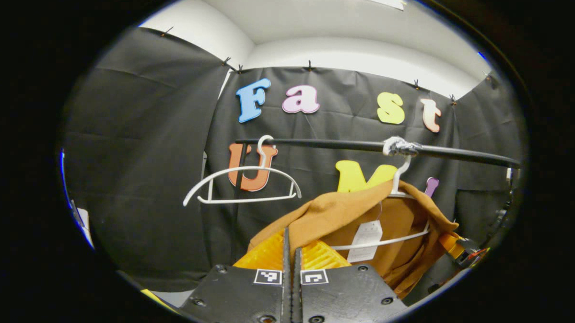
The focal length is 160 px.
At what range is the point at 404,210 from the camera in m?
0.180

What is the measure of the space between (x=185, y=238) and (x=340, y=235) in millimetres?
1008

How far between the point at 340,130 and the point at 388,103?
0.369 metres

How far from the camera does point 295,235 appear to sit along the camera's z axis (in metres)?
0.118

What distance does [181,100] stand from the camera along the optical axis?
68.7cm

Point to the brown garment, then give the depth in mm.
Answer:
[397,224], 178 mm

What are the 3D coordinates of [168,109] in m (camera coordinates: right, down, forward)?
(-0.682, -0.333, 0.627)

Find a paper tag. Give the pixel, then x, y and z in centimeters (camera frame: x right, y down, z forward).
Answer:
[366, 240], at (11.3, 13.1, 17.3)

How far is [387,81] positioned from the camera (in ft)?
2.238

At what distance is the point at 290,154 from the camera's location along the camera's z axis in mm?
776

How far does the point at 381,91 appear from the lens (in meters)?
0.692

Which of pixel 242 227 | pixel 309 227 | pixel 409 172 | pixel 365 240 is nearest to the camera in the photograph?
pixel 309 227

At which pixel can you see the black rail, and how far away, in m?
(322, 144), 0.261 m

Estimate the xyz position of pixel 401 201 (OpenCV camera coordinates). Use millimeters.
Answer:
(175, 71, 182)

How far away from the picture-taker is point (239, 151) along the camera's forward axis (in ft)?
2.751

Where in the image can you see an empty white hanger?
[243, 185]

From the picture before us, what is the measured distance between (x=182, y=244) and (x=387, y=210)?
1.093 meters

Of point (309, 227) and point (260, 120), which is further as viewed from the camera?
point (260, 120)

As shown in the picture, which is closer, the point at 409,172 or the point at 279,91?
the point at 409,172

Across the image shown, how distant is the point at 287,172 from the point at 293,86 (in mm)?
580

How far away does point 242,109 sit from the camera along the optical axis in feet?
2.826
